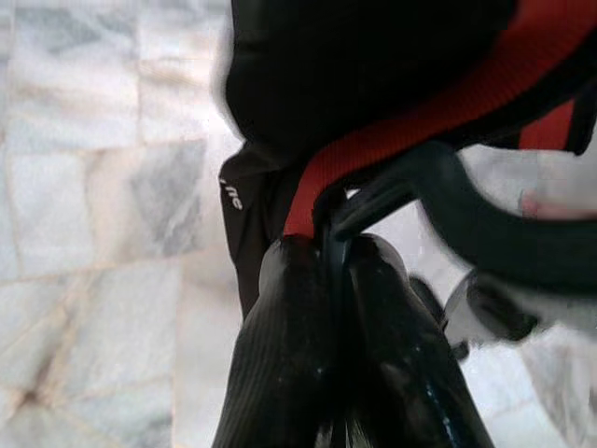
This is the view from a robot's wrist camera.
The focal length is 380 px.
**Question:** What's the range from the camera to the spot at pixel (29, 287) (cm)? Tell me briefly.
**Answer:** From the lens, the spot at pixel (29, 287) is about 71.6 cm away.

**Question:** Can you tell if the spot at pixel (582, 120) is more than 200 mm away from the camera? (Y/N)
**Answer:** N

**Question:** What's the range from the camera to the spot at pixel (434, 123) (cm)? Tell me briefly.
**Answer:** The depth of the spot at pixel (434, 123) is 6.4 cm.

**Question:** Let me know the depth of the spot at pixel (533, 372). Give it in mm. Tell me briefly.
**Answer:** The spot at pixel (533, 372) has a depth from the camera of 770 mm.

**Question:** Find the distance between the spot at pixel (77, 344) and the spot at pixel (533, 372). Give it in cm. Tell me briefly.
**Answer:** The spot at pixel (77, 344) and the spot at pixel (533, 372) are 90.6 cm apart.

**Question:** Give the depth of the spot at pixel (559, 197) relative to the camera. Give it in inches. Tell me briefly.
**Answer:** From the lens, the spot at pixel (559, 197) is about 34.4 in away.

